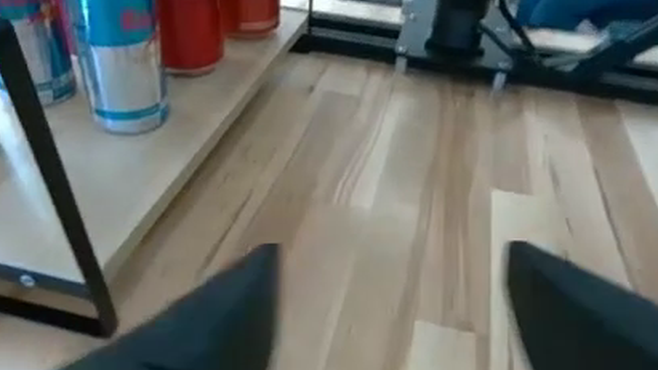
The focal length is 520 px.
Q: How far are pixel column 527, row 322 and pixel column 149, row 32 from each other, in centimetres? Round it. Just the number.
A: 32
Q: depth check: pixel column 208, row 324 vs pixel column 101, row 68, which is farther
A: pixel column 101, row 68
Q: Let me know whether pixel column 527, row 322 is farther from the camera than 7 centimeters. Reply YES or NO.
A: YES
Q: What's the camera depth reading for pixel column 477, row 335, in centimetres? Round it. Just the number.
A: 30
